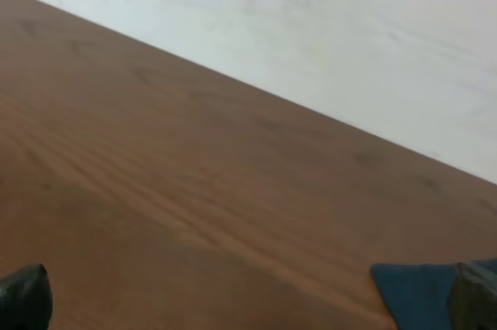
<question>With respect to the gripper, is the big navy cloth at [426, 299] located on the left or on the right?</question>
<answer>right</answer>
